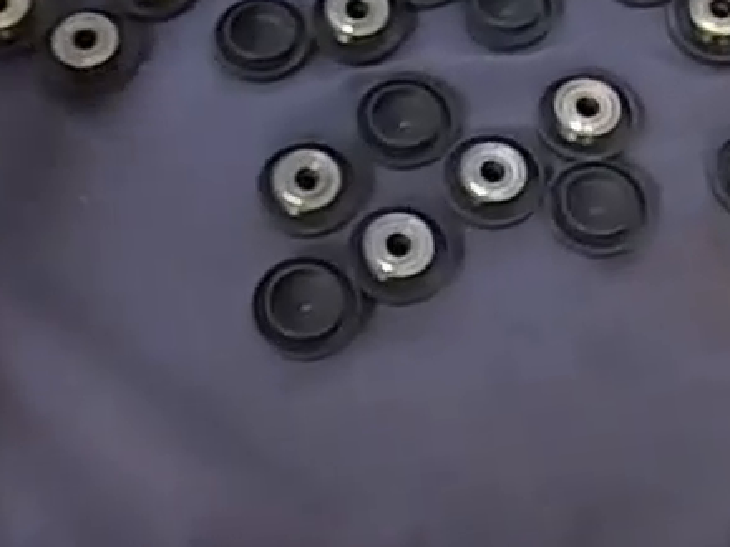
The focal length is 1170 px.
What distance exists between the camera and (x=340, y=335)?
364 mm

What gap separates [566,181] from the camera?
381mm

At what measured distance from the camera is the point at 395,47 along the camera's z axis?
40.8 cm

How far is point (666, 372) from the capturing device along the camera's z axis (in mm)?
358

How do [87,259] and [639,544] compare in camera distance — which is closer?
[639,544]

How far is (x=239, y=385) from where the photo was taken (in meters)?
0.358

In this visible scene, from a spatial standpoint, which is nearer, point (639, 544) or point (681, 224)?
point (639, 544)

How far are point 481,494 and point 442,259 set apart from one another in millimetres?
76

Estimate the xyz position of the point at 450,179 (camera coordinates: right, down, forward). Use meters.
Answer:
(0.028, -0.031, 0.386)

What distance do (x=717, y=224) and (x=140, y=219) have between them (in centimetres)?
18.8

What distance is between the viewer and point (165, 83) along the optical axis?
40.0cm

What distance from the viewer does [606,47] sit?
1.323 ft

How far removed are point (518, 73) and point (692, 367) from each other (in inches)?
4.63

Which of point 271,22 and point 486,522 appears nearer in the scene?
point 486,522

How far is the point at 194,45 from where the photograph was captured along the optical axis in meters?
0.404

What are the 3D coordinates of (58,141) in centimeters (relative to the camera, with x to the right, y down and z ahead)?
(-10.2, -4.4, 39.2)

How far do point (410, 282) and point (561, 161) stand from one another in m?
0.068

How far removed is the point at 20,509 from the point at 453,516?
4.94 inches

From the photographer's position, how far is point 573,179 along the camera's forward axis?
381 millimetres

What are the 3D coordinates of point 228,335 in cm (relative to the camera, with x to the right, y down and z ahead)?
(-4.2, 1.9, 36.4)
